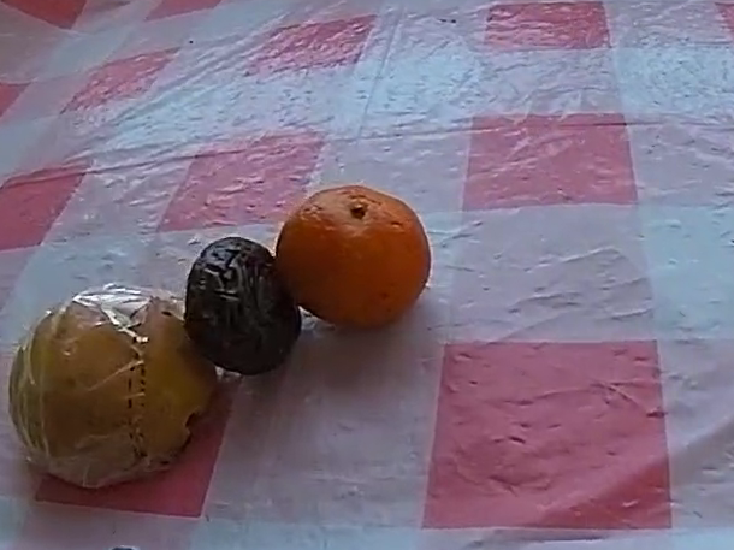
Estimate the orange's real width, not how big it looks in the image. approx. 4.0 centimeters
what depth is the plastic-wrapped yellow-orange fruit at approx. 17.7 centimeters
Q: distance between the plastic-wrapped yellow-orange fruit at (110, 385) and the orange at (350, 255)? approx. 7.1 centimeters
